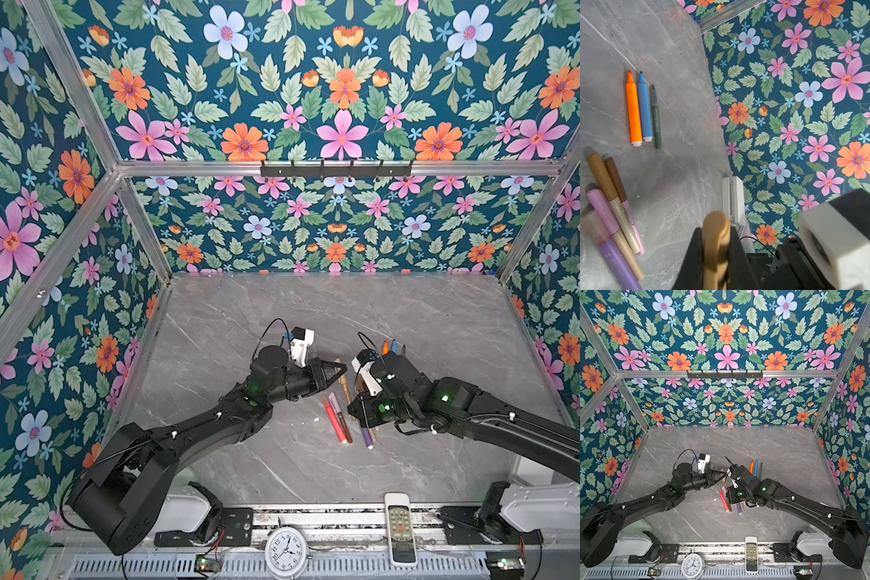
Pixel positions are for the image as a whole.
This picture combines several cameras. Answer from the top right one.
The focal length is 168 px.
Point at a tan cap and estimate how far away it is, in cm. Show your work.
Pixel: (714, 224)
Endpoints: (703, 250), (728, 250)
Size in pixels = 728 - 703 = 25 px
Physical size ≈ 1.1 cm
Depth = focal length × physical size / size in pixels = 168 × 1.1 / 25 = 7.4 cm
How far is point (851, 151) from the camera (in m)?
0.584
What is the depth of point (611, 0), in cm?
29.0
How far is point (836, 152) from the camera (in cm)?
60.2
